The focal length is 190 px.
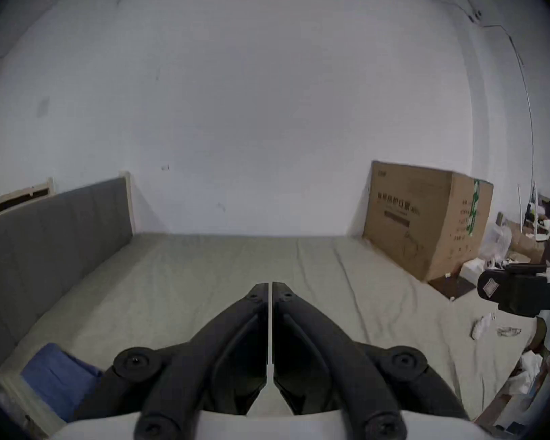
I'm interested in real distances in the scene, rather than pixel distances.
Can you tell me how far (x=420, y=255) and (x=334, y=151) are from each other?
729 millimetres

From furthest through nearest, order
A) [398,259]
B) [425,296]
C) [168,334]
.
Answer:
[398,259], [425,296], [168,334]

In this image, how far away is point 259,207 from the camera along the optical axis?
3.575 feet

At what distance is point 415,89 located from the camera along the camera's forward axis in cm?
93.1

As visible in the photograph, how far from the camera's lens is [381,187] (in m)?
1.032

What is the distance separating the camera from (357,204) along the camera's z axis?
1167 millimetres

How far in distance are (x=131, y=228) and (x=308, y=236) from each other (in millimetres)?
1095

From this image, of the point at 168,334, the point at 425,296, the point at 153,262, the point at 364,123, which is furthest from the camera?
the point at 364,123

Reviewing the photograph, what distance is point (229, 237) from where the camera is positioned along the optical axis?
42.39 inches

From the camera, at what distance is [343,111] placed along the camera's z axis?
968 millimetres

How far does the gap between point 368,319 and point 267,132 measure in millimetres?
971

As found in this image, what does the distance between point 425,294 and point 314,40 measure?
4.740 feet

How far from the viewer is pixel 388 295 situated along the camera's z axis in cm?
61.7

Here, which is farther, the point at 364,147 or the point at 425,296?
the point at 364,147

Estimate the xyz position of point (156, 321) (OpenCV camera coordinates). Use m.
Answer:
(-0.340, 0.305, 0.446)

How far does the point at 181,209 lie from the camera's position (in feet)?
3.392

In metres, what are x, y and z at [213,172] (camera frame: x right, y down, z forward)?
(-0.339, -0.257, 0.997)

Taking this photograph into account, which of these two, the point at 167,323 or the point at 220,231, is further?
the point at 220,231

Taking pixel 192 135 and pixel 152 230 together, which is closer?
pixel 192 135

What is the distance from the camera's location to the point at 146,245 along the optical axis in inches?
34.38

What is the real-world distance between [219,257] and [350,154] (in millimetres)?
931

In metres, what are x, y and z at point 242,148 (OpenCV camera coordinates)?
(-0.173, -0.383, 0.978)

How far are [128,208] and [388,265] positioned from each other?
146.2cm
